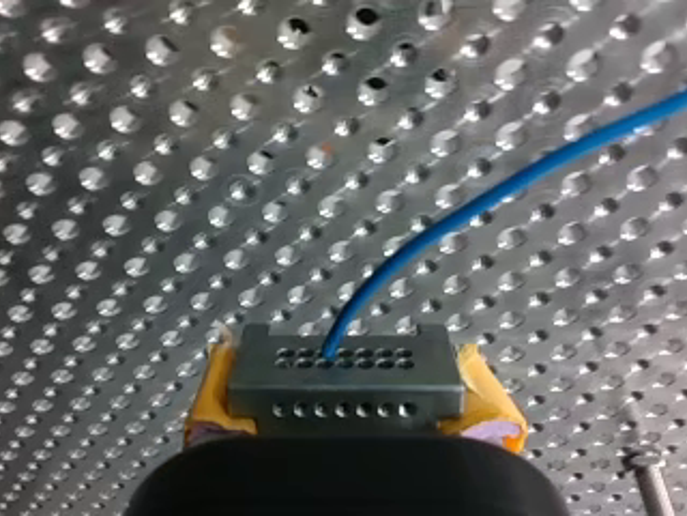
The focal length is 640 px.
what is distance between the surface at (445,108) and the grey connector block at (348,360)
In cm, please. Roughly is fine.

11 centimetres

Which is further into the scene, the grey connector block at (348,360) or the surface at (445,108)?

Farther: the surface at (445,108)

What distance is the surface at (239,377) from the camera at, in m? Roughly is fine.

Approximately 0.11 metres.

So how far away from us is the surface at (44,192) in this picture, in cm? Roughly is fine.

I'd say 23 centimetres.

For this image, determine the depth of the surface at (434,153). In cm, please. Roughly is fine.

Somewhere near 21 centimetres.

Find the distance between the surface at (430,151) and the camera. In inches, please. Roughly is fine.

Maybe 8 inches.

